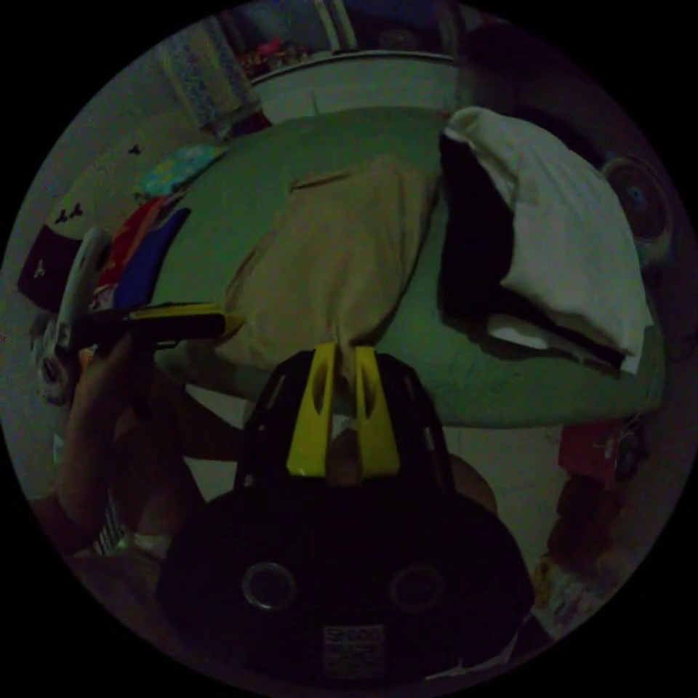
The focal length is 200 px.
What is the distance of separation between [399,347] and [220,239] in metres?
0.488

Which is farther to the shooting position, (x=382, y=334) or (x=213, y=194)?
(x=213, y=194)

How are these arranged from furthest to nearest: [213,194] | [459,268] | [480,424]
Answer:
1. [213,194]
2. [480,424]
3. [459,268]

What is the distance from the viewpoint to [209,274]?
37.3cm

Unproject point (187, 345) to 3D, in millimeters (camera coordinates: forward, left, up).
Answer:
(323, 317, 20)

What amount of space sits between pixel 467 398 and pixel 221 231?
637 mm

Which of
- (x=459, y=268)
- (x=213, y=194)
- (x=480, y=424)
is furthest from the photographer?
(x=213, y=194)

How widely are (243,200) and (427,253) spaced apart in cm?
52.2

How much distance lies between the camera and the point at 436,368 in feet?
0.845

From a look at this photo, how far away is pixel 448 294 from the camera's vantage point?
0.207 metres

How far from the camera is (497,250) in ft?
0.465

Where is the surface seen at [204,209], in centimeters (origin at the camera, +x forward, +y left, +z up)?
(48.3, 49.9, 50.0)

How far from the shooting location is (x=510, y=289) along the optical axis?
0.442 feet

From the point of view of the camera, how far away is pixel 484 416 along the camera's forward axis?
0.255 meters

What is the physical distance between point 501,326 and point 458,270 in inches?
2.94

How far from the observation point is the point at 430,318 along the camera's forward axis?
260 mm

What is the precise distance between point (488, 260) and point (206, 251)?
57.1 centimetres

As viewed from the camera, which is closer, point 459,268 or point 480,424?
point 459,268

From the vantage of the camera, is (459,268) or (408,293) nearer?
(459,268)

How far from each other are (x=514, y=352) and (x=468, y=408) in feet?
0.336

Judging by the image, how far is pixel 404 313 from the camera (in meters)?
0.269

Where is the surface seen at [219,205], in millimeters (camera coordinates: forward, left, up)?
(455, 406, 466)

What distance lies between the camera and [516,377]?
0.232 metres
